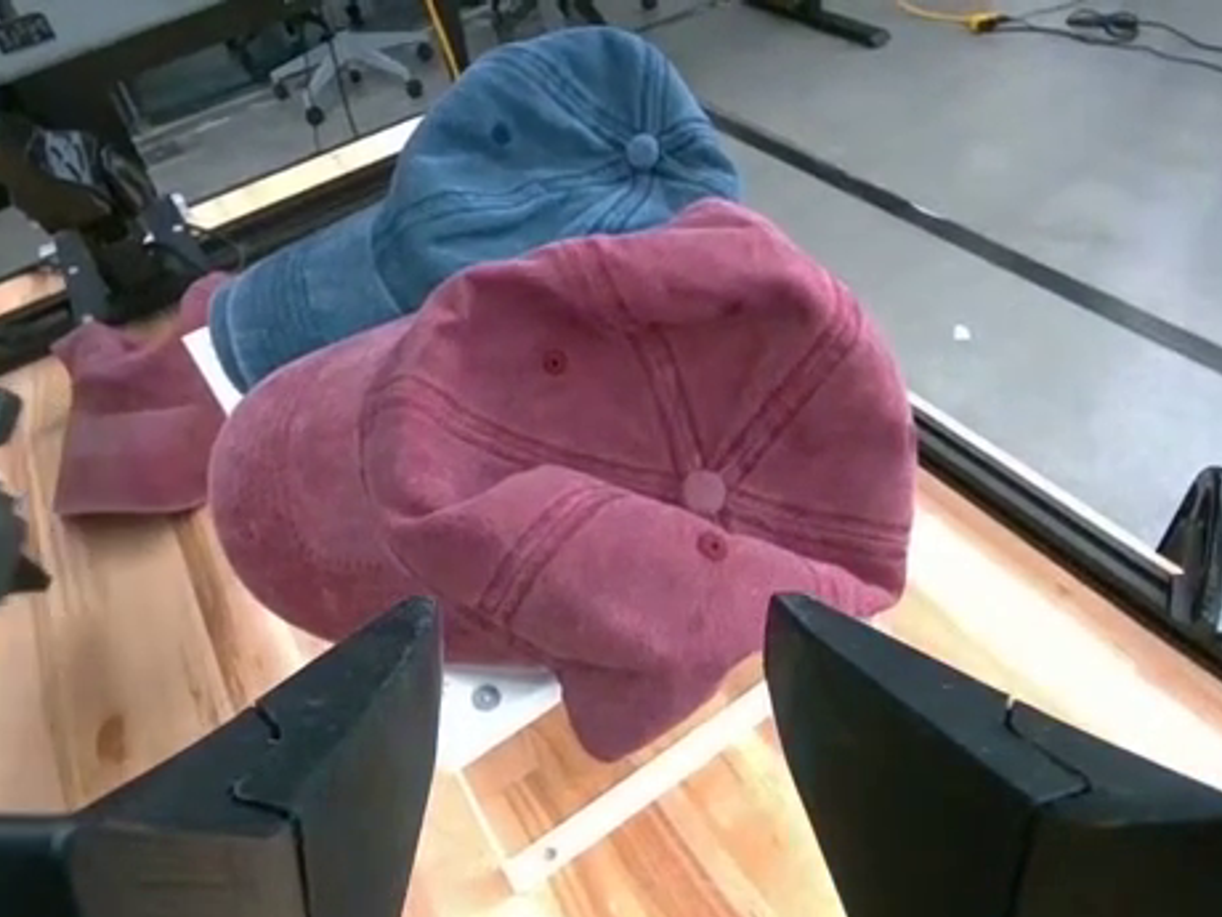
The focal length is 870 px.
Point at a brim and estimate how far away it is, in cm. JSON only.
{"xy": [309, 296], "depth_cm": 39.2}
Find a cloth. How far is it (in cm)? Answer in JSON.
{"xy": [599, 453], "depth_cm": 30.6}
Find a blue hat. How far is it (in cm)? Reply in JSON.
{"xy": [561, 150], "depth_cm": 39.7}
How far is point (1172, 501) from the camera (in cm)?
146.7
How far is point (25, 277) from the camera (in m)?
0.878
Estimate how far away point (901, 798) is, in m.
0.075
